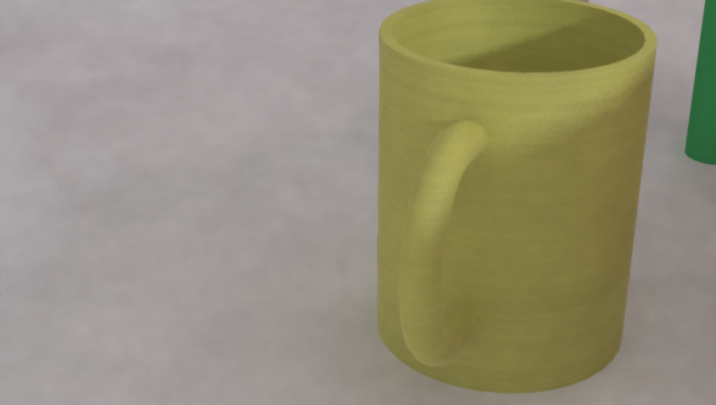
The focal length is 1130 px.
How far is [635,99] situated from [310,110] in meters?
0.23

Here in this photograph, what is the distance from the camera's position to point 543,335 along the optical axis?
0.981ft

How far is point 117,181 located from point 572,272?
202mm

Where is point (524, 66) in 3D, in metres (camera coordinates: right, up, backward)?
(0.050, 0.041, -0.338)

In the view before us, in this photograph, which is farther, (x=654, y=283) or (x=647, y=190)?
(x=647, y=190)

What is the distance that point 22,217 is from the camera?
1.320ft

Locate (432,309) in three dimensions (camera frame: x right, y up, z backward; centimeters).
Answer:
(1.7, -2.4, -26.0)

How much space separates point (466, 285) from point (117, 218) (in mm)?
157

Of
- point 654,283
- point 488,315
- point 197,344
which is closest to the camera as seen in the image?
point 488,315

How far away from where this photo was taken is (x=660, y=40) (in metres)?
0.59

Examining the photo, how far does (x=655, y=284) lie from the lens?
1.178 ft

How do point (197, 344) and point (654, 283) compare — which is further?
point (654, 283)

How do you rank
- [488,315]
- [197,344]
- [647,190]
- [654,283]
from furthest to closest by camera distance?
[647,190], [654,283], [197,344], [488,315]

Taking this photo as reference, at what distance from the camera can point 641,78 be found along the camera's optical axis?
0.926ft

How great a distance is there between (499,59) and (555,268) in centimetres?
7.6

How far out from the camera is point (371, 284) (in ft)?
1.18

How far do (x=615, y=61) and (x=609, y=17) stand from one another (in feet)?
0.04

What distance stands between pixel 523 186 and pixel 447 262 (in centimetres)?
3.0

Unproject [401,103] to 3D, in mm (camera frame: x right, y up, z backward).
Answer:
(11, 25, -288)

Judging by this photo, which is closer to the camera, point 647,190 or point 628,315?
point 628,315

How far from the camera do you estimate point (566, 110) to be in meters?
0.27

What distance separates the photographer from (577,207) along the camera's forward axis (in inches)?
11.21

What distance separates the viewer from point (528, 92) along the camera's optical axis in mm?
269
